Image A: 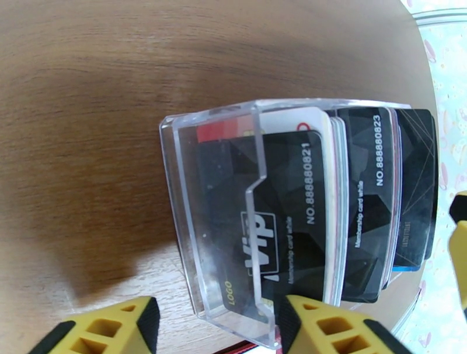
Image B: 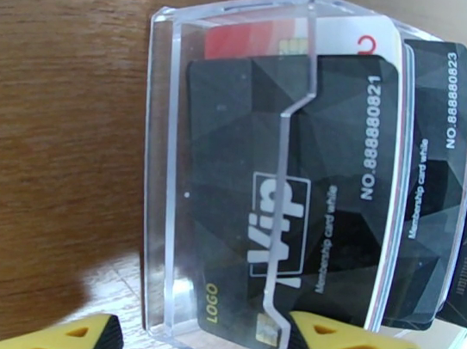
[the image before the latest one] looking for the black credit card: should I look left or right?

right

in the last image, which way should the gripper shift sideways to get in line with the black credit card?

right

